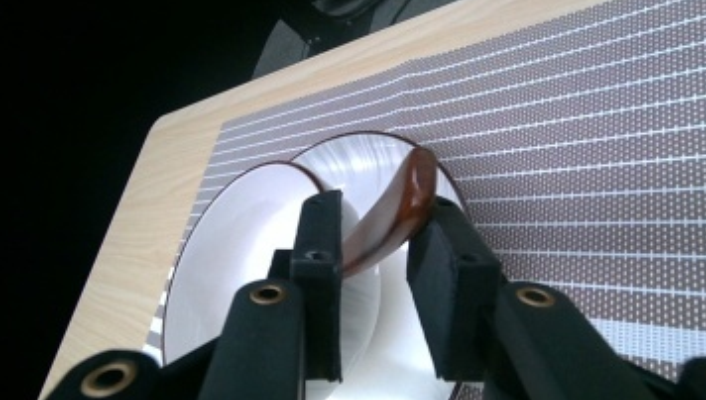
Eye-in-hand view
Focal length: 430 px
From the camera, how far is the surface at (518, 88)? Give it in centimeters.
22.4
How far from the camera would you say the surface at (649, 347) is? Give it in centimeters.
15.1
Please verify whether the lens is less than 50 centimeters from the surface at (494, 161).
yes
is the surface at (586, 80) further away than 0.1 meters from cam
yes
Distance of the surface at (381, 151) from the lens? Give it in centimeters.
23.5
